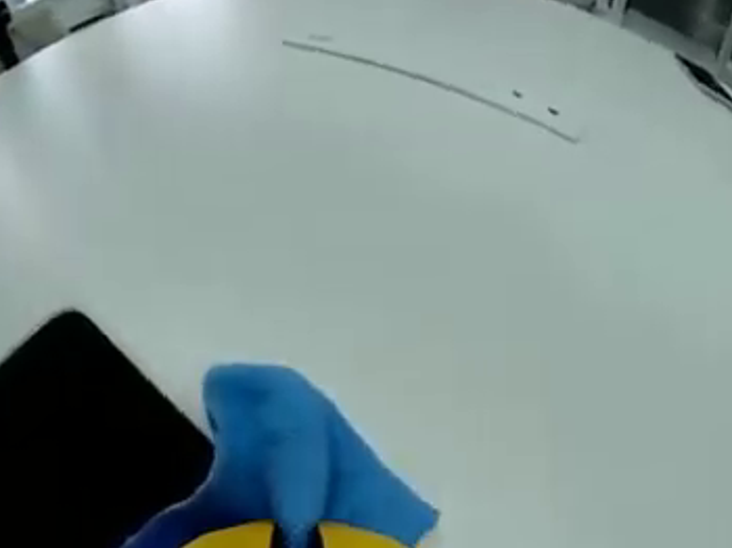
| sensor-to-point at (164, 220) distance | 21.8 centimeters |
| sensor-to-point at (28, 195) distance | 24.0 centimeters |
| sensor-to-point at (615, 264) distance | 21.3 centimeters |
